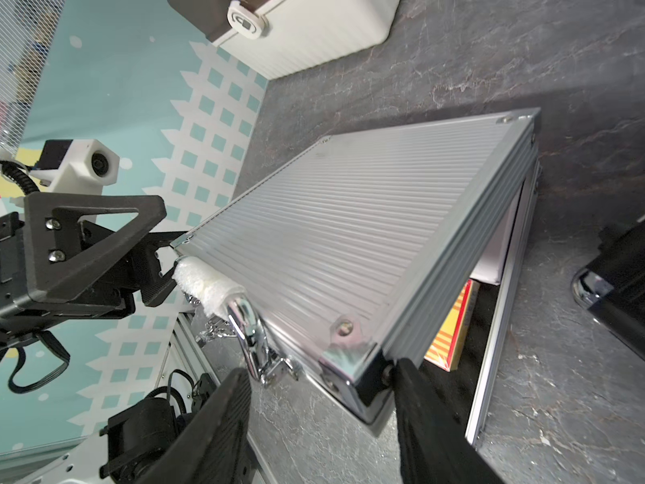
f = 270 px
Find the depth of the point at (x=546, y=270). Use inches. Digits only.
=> 8.1
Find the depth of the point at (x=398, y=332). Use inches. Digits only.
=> 3.9
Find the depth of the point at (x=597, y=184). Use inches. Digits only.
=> 7.7
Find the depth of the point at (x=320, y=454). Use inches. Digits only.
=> 12.0
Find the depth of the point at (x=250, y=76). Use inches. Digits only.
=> 25.2
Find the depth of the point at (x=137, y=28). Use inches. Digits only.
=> 18.9
